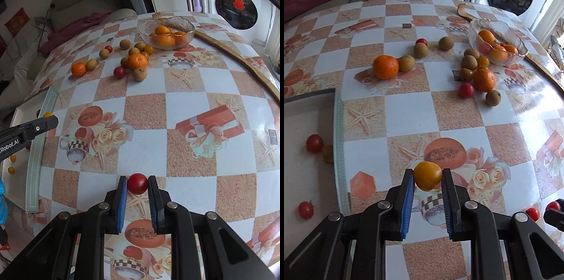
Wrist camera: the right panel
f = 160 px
When the yellow tomato at (428, 176) and the worktop at (416, 114) are compared by distance to the camera, the closer is the yellow tomato.
The estimated width of the yellow tomato at (428, 176) is 0.021 m.
